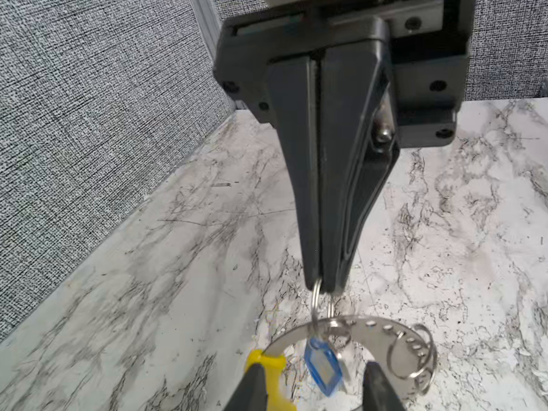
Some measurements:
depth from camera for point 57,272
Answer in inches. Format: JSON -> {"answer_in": 22.1}
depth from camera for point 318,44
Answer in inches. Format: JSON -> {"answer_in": 4.2}
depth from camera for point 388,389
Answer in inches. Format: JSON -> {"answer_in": 3.0}
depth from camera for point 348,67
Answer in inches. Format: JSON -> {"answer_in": 4.0}
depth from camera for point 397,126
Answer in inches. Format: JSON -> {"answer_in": 5.3}
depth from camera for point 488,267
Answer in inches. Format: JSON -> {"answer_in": 12.6}
